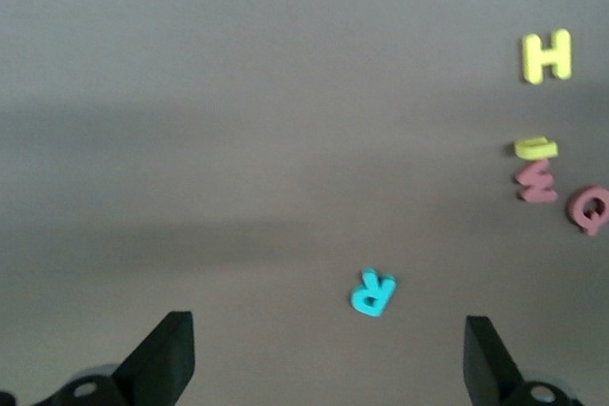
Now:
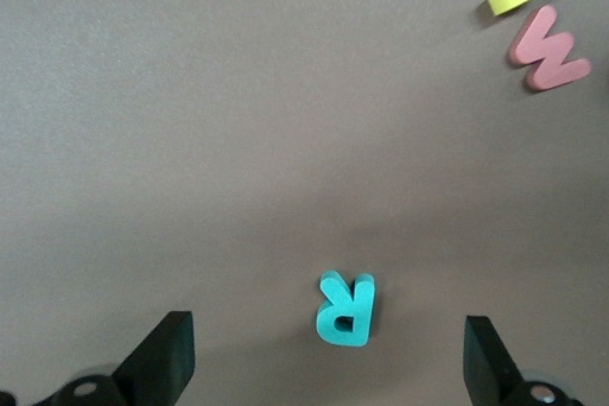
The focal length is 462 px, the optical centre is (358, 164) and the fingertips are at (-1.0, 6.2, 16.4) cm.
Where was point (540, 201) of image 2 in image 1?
[504, 259]
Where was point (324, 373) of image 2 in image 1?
[346, 326]
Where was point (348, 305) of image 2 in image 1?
[375, 291]
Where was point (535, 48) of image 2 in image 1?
[530, 177]
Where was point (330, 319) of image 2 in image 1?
[362, 297]
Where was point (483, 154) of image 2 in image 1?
[481, 225]
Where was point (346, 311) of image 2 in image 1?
[373, 294]
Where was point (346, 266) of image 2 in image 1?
[380, 267]
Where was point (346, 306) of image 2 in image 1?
[374, 291]
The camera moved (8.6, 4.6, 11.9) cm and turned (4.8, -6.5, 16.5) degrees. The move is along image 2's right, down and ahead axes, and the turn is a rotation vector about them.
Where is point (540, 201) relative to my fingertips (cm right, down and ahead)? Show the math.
In image 1: (504, 259)
Lens distortion: small
Without the rotation = (504, 259) rotated by (-4.8, 6.5, -16.5) degrees = (595, 249)
Shift in x = 595 - 540 = 55 px
Pixels from centre = 595 - 358 = 237 px
Depth = (focal length · move right - pixels from centre · move ahead) / shift = (462 · 8.6 - 237 · 11.9) / 55 = (3973.2 - 2820.3) / 55 = 1152.9 / 55 = 21.0 cm
Right of the camera = (x - centre x) · depth / focal length = (540 - 358) · 21.0 / 462 = 8.3 cm
Down from the camera = (y - centre y) · depth / focal length = (201 - 164) · 21.0 / 462 = 1.7 cm
From the fingertips = (right, down, depth) - fingertips = (8.3, 1.7, 21.0) - (-1.0, 6.2, 16.4) = (9.3, -4.5, 4.6) cm
If I closed now, would that point be between the fingertips? no
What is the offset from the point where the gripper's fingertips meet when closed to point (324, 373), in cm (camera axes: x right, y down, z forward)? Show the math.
In image 1: (346, 326)
Lens distortion: small
Without the rotation = (346, 326) rotated by (-4.8, 6.5, -16.5) degrees = (453, 361)
Shift in x = 453 - 324 = 129 px
Pixels from centre = 453 - 358 = 95 px
Depth = (focal length · move right - pixels from centre · move ahead) / shift = (462 · 8.6 - 95 · 11.9) / 129 = (3973.2 - 1130.5) / 129 = 2842.7 / 129 = 22.0 cm
Right of the camera = (x - centre x) · depth / focal length = (324 - 358) · 22.0 / 462 = -1.6 cm
Down from the camera = (y - centre y) · depth / focal length = (373 - 164) · 22.0 / 462 = 10.0 cm
From the fingertips = (right, down, depth) - fingertips = (-1.6, 10.0, 22.0) - (-1.0, 6.2, 16.4) = (-0.6, 3.8, 5.6) cm
If I closed now, would that point be between the fingertips? no
